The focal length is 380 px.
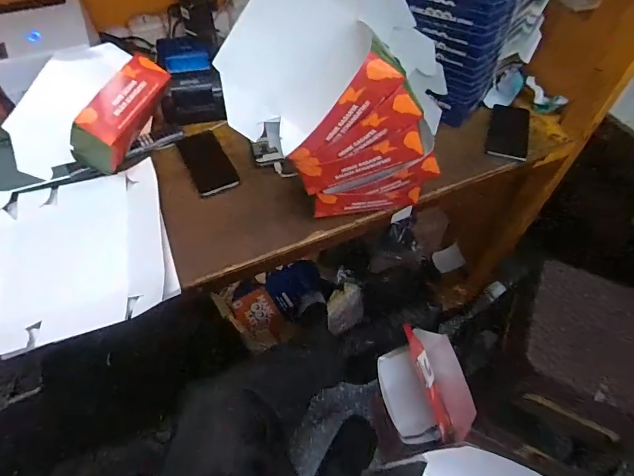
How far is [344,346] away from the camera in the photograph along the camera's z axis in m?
1.18

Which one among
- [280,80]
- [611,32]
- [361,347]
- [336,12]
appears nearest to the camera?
[336,12]

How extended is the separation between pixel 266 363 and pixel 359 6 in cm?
86.6

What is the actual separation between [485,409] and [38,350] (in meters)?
1.15

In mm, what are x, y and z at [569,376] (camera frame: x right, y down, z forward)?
(547, 300, 824)

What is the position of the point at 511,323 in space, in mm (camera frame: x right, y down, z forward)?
(523, 230, 1021)

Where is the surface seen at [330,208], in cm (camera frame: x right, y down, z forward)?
(2.2, -4.7, 60.3)

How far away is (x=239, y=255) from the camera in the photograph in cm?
65.2

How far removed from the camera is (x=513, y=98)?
2.630ft

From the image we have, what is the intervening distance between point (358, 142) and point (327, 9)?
0.18m

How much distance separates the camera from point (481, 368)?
3.770 ft

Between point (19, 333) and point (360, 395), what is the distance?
925 millimetres

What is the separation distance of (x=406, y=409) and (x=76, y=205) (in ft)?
2.61

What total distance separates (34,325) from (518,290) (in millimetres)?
1050

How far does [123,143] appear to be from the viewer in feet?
2.11

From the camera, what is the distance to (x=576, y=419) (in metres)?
0.85

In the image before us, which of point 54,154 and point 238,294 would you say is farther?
point 238,294

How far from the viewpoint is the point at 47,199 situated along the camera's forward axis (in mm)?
636

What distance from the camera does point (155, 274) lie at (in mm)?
530

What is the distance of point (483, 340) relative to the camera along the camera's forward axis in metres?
1.14

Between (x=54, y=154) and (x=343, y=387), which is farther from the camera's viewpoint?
(x=343, y=387)

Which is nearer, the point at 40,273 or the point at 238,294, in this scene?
the point at 40,273

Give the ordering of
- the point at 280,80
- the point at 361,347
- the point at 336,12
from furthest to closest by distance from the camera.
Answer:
the point at 361,347, the point at 280,80, the point at 336,12
